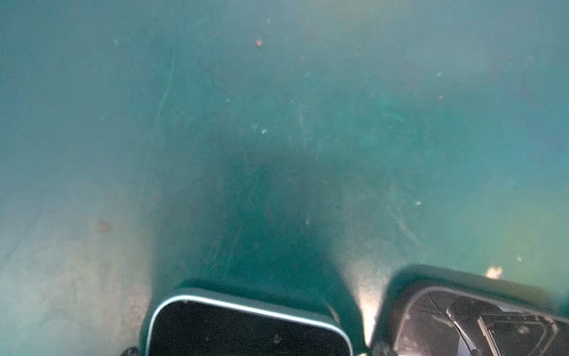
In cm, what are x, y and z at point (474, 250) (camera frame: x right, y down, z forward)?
(7.1, 2.6, 10.3)

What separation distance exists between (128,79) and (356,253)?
99 mm

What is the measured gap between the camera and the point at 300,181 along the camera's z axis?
9.3cm

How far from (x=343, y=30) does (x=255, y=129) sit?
43mm

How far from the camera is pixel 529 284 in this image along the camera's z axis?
0.106 m

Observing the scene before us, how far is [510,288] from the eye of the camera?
105 mm

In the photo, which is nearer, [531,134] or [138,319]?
[138,319]

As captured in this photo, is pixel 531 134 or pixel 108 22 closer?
pixel 108 22

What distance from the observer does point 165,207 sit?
8.6 centimetres

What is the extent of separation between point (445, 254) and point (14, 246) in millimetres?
159

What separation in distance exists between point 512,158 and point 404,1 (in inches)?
2.57

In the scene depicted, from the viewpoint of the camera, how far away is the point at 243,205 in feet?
0.296

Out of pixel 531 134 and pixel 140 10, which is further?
pixel 531 134

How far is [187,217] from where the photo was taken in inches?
3.44

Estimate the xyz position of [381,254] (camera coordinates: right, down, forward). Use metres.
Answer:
(0.036, 0.027, 0.098)

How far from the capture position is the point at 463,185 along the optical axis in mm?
102

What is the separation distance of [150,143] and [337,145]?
66 millimetres

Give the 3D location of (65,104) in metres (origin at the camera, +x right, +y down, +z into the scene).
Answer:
(-0.075, -0.023, 0.081)

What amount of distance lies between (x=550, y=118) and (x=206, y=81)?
124mm

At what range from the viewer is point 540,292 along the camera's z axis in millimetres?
107

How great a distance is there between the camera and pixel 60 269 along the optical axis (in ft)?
0.265
